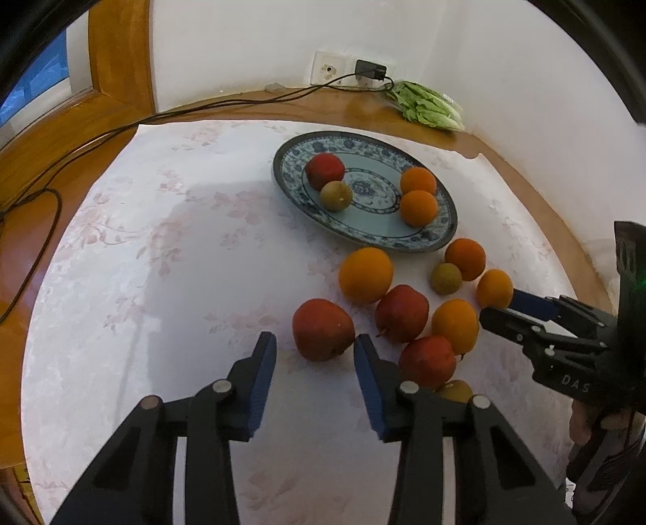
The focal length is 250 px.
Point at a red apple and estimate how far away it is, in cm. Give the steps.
Pixel: (323, 329)
Edge pixels: (310, 299), (334, 358)
Span in the image = sqrt((334 - 310)^2 + (358 - 299)^2) = 64 px
Physical span ≈ 3.1 cm
Depth = focal length * physical span / span in the image = 250 * 3.1 / 64 = 12.1 cm
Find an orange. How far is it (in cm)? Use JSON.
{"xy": [495, 289], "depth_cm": 15.3}
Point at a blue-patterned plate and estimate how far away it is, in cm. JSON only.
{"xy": [436, 236], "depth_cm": 18.5}
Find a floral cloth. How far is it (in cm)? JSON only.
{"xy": [162, 263], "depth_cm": 14.4}
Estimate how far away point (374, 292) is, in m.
0.14
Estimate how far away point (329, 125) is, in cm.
31.5
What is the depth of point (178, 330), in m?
0.12
